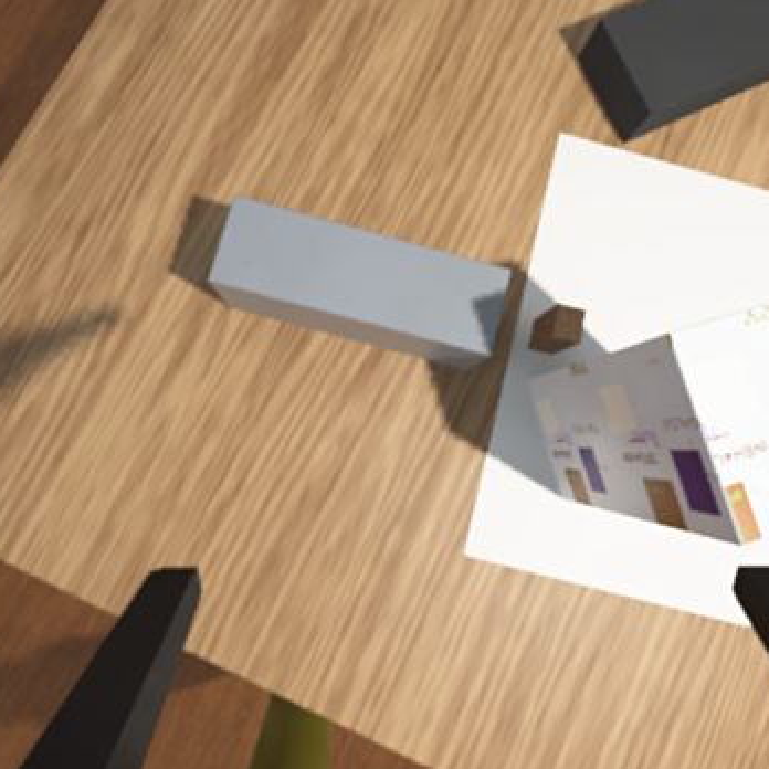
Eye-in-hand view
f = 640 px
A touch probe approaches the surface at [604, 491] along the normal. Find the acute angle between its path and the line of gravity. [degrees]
90°
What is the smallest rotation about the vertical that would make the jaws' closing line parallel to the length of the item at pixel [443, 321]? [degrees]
14°
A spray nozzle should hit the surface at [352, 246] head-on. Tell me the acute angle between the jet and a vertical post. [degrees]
0°
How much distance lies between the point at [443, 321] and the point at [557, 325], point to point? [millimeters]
81 mm
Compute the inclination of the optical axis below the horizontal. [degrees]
84°
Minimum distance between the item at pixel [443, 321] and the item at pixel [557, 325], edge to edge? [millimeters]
40 mm
